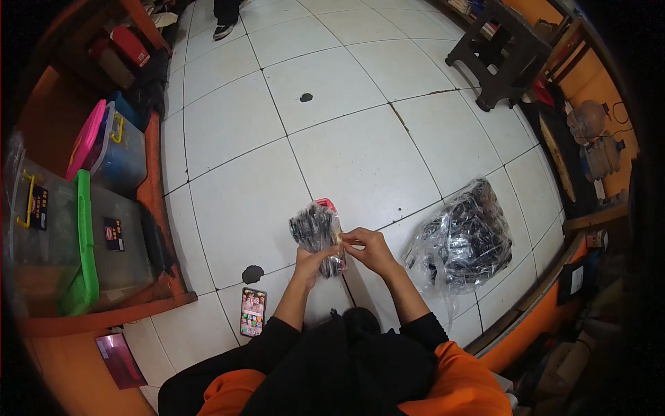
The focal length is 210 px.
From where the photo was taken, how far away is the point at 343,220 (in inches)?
24.52

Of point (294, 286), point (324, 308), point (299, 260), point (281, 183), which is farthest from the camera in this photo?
point (281, 183)

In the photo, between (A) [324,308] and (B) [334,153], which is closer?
(A) [324,308]

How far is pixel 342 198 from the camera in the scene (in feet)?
2.09

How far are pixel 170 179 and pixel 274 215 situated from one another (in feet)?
1.53

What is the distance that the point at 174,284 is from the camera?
19.82 inches

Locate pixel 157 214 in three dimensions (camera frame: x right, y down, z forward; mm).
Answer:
(-524, 24, 545)

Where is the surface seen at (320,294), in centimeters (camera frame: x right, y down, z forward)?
(0.5, 25.2, 58.1)

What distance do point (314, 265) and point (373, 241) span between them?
0.450ft

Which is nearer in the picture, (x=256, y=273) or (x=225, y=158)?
(x=256, y=273)

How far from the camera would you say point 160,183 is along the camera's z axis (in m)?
0.61

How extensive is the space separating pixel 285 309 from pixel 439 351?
29.1cm

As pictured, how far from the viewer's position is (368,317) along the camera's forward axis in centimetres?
51.9

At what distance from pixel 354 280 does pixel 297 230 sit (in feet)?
0.85

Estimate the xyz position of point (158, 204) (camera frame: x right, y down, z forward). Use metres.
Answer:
(-0.541, -0.008, 0.567)

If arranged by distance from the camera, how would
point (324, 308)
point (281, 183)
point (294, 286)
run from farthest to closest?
point (281, 183), point (324, 308), point (294, 286)

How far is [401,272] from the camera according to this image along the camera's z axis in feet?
1.29

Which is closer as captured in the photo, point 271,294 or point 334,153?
point 271,294

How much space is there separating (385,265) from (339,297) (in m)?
0.25

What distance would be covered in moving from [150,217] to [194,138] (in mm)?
369

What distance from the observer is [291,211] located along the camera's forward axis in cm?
63.4

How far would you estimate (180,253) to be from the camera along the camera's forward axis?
0.62 meters

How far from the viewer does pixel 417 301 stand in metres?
0.36
